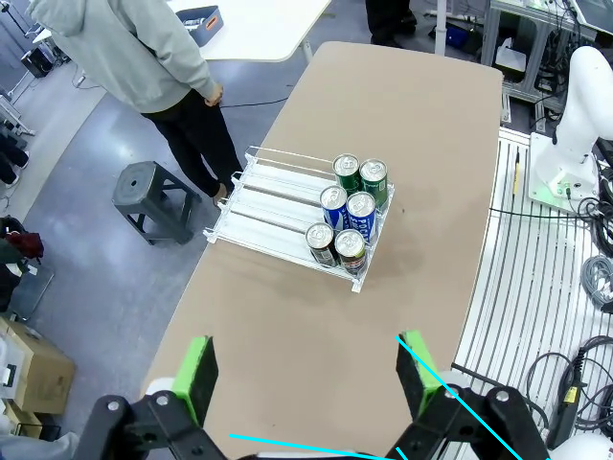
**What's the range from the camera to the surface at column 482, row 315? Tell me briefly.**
28 in.

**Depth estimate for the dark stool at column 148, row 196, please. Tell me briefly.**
Somewhere near 62 in.

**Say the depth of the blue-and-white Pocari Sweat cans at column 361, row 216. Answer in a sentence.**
The blue-and-white Pocari Sweat cans at column 361, row 216 sits about 23 in away.

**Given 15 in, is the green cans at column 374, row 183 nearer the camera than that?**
No.

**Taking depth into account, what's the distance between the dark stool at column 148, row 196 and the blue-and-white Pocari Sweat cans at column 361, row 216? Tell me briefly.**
~52 in

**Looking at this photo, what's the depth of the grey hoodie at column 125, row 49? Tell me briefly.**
Maybe 33 in.

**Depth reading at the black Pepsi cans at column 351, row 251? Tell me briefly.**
Around 23 in.

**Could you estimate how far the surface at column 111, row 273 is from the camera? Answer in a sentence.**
That's 76 in.

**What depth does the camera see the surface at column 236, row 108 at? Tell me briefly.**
Looks like 90 in.

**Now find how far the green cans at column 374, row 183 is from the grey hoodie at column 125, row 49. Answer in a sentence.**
It's about 33 in.

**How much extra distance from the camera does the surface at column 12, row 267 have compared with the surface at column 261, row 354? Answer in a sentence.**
It's 39 in farther away.

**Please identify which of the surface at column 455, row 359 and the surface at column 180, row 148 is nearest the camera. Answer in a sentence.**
The nearer one is the surface at column 455, row 359.

